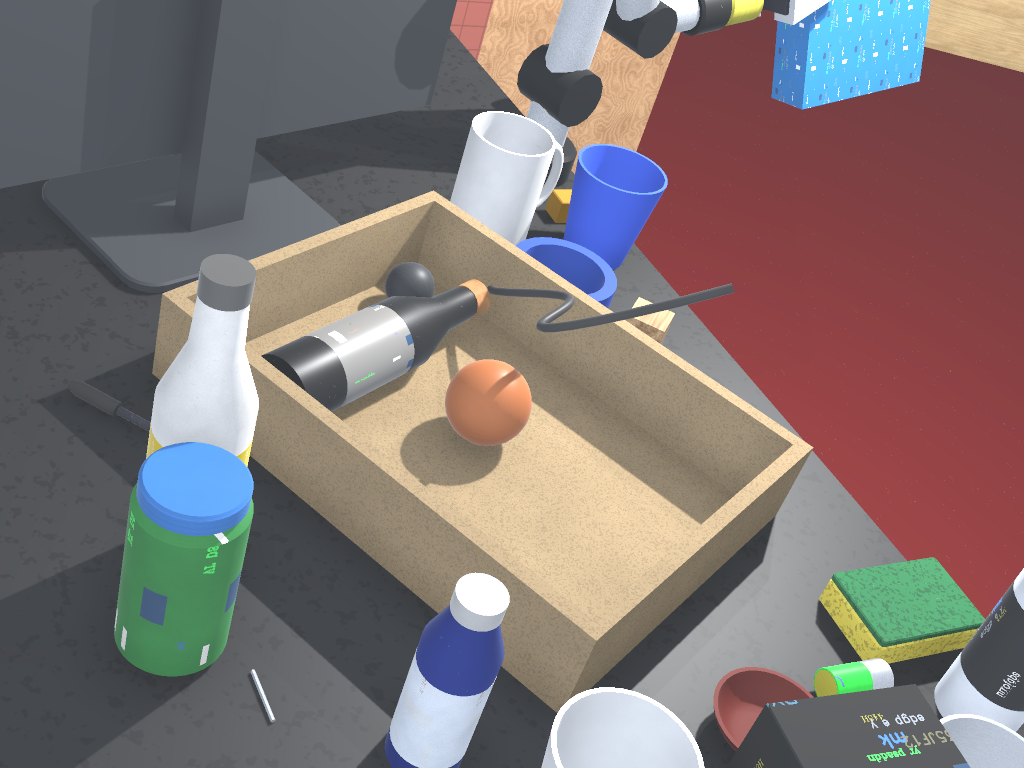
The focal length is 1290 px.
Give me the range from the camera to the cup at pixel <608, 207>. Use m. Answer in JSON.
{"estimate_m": 1.200}
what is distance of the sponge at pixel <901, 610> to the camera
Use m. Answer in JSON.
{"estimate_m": 0.942}
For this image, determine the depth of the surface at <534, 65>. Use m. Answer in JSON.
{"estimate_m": 1.303}
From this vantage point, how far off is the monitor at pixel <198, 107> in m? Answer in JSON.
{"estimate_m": 1.039}
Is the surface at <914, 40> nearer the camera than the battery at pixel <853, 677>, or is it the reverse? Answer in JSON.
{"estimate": "battery at pixel <853, 677>"}
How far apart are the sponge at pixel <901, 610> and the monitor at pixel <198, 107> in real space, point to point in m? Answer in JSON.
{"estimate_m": 0.670}
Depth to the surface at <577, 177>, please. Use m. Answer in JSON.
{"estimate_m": 1.215}
